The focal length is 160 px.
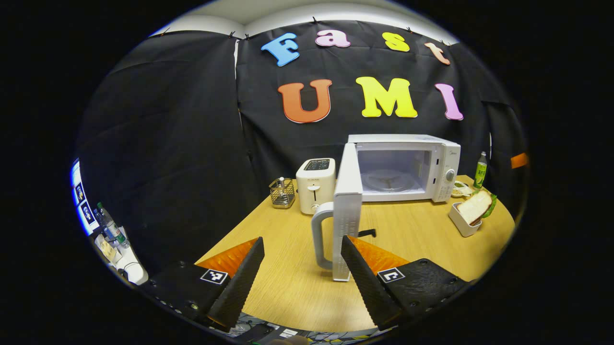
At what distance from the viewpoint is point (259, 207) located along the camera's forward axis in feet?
1.90

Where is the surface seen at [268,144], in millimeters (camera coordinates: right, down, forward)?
(-215, -205, 862)

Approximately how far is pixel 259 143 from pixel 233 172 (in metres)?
0.25

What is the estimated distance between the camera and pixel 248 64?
699mm

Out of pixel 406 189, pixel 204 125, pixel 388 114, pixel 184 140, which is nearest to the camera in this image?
pixel 406 189

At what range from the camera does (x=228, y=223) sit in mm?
775

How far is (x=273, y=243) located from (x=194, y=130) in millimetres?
688

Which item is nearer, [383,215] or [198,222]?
[383,215]

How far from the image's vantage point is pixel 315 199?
46.1 centimetres

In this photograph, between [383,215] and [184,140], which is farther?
[184,140]

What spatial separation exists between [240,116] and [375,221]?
0.90 metres

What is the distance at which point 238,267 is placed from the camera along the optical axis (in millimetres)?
83

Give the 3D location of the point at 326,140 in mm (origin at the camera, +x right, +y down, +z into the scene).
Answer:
(115, -213, 804)

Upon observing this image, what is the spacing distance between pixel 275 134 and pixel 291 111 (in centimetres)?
17.6

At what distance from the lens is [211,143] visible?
67.2 cm

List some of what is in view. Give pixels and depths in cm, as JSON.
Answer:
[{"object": "light wooden table", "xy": [287, 282], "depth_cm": 24.4}, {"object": "white microwave door", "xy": [349, 211], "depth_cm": 15.0}, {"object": "white toaster", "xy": [315, 184], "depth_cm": 44.2}, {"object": "white boxy microwave oven", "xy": [403, 165], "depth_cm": 57.2}]

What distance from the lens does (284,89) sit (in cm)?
74.7

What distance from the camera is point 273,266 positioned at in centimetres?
29.3
